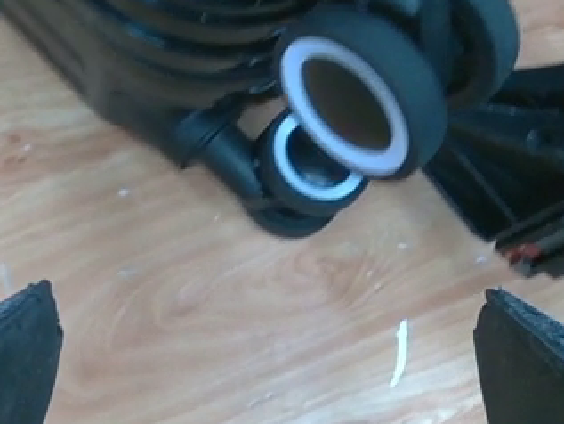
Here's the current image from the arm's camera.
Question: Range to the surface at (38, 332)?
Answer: 13.3 centimetres

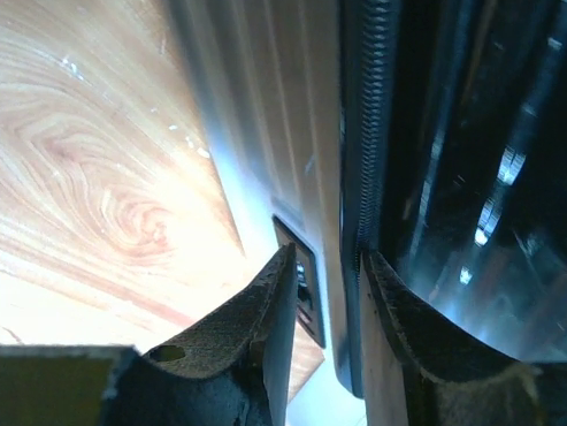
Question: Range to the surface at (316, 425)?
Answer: 58.0 centimetres

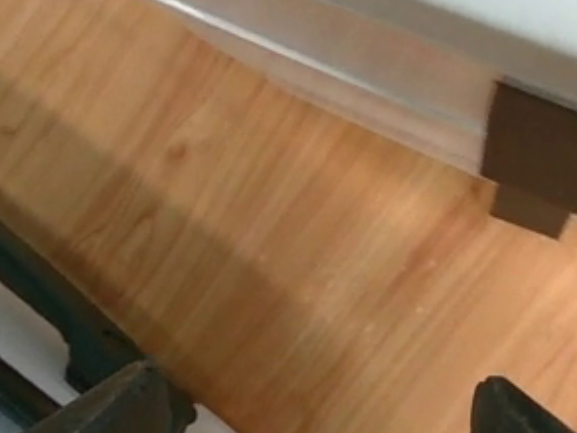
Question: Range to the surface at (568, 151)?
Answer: 13.2 centimetres

